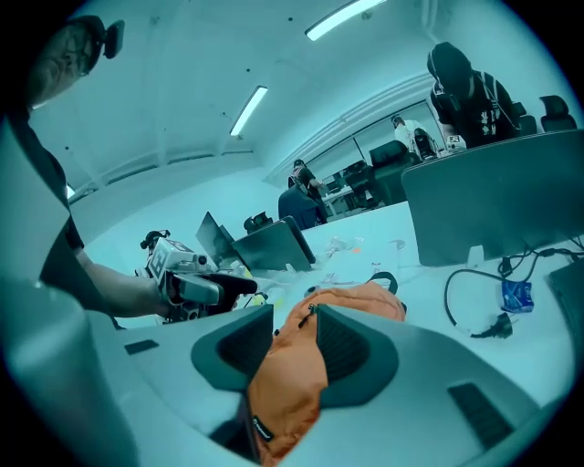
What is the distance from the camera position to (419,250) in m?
0.265

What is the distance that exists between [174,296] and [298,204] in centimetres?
119.4

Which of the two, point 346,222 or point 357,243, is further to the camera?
point 346,222

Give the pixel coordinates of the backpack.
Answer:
(293,384)

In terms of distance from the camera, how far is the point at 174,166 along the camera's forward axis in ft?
7.586

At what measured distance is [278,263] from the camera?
69.2 centimetres

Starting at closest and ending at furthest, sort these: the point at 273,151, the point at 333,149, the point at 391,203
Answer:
the point at 391,203
the point at 333,149
the point at 273,151

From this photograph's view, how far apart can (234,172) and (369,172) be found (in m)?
3.214

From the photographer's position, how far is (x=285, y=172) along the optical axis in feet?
11.958

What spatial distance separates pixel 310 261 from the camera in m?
0.567

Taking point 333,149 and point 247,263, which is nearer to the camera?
point 247,263

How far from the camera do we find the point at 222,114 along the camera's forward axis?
205.0 cm

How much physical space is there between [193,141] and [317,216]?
3282mm

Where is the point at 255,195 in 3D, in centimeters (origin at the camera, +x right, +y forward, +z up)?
(-101.2, 338.2, 102.5)

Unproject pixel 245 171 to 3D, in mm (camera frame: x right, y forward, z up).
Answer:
(-1327, 3378, 1731)

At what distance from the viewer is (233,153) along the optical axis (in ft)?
10.807

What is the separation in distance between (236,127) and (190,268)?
2912 mm

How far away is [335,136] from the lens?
253.6cm
